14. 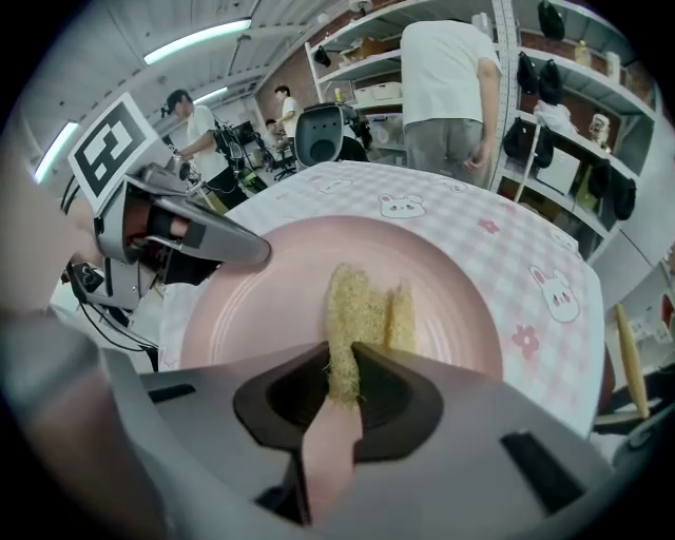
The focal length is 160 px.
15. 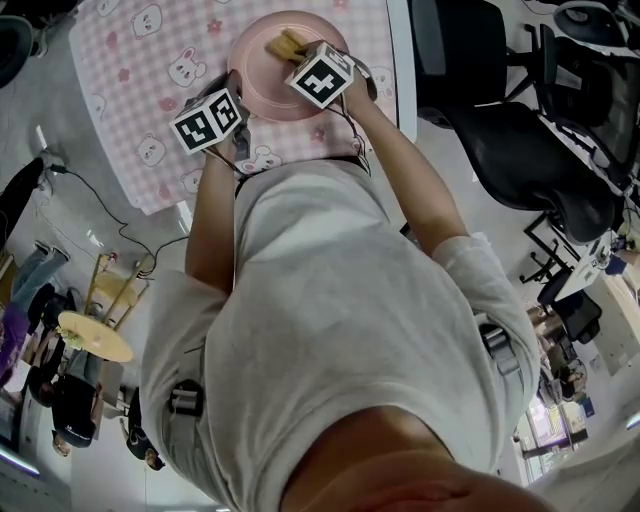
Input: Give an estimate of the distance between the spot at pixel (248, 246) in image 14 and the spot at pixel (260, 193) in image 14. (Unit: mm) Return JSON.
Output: {"estimate_mm": 428}
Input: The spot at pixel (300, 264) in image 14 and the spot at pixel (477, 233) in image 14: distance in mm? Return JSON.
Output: {"estimate_mm": 241}
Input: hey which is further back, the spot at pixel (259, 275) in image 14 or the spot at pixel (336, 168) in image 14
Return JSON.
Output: {"estimate": "spot at pixel (336, 168) in image 14"}
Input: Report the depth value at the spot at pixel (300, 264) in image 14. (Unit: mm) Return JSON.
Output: {"estimate_mm": 158}
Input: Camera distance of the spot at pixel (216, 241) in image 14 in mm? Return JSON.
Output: {"estimate_mm": 105}
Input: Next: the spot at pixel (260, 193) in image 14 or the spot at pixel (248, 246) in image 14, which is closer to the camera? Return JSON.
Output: {"estimate": "spot at pixel (248, 246) in image 14"}
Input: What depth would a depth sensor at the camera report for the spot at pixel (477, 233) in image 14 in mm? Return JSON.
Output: {"estimate_mm": 185}
